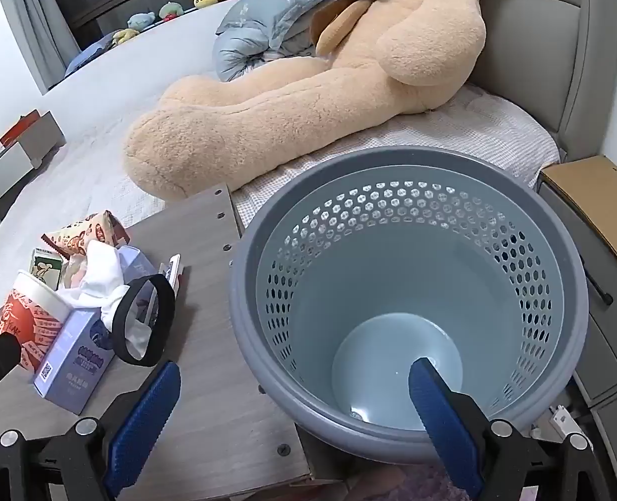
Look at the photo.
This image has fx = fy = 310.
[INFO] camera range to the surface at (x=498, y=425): 2.5in
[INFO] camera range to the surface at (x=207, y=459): 5.9in
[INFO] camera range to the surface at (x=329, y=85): 20.0in
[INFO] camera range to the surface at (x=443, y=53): 15.6in
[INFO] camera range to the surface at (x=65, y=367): 6.6in
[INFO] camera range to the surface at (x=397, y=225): 13.2in
